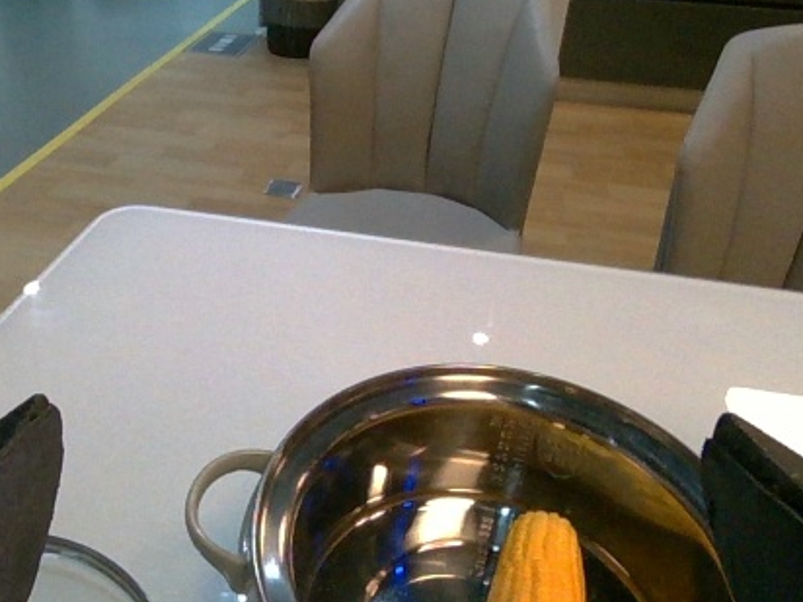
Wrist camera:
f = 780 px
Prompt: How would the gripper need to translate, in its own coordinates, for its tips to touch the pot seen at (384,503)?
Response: Shift 0.035 m to the right, 0.275 m down and 0.244 m forward.

